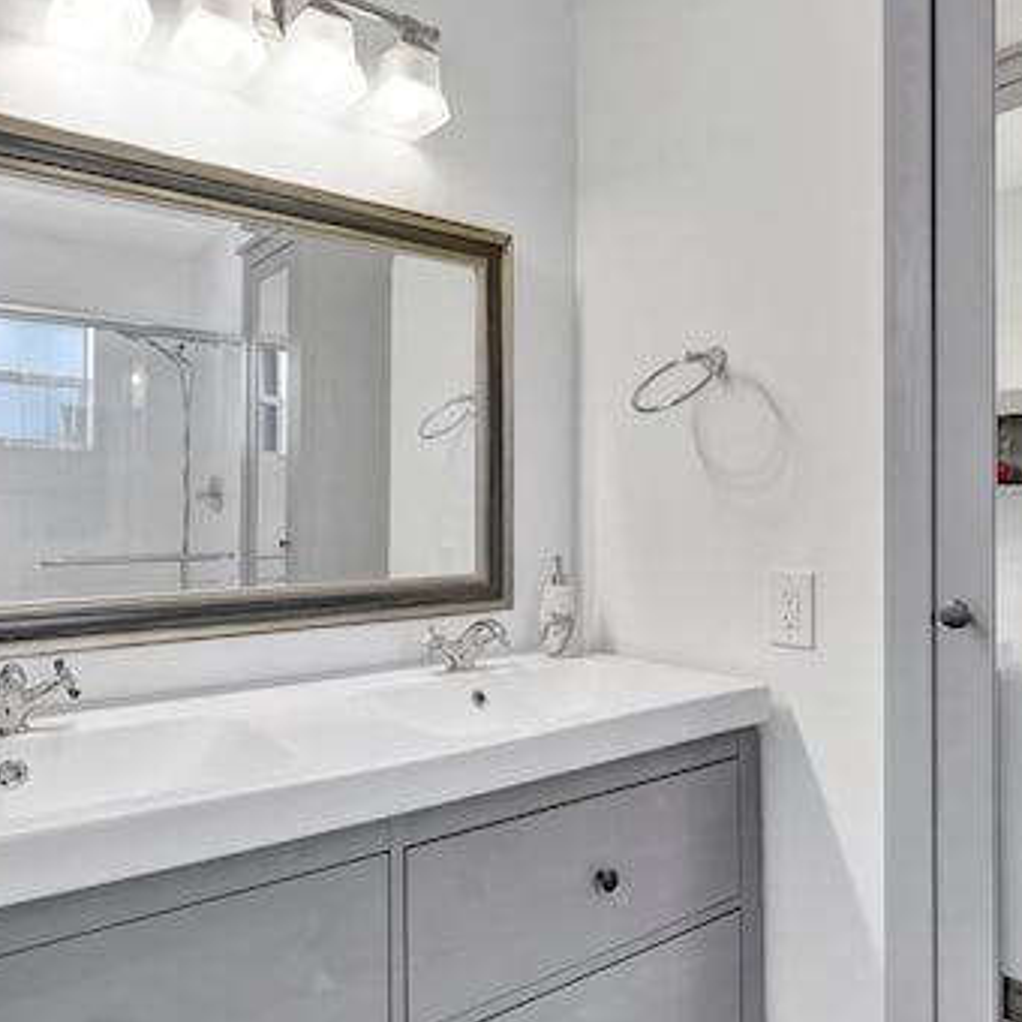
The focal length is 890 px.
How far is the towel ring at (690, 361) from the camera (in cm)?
172.8
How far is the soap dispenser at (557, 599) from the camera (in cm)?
187.6
